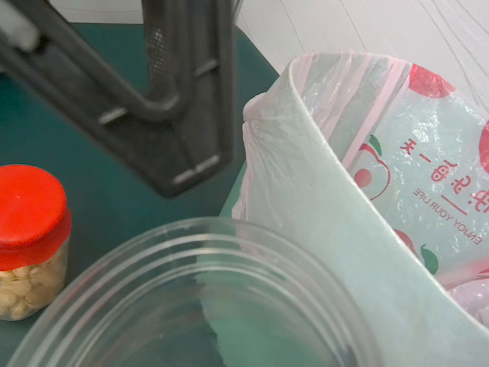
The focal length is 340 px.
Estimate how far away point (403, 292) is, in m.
0.154
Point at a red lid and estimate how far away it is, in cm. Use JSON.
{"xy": [16, 215], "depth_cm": 23.6}
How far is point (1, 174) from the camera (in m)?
0.251
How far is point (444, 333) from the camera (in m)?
0.148
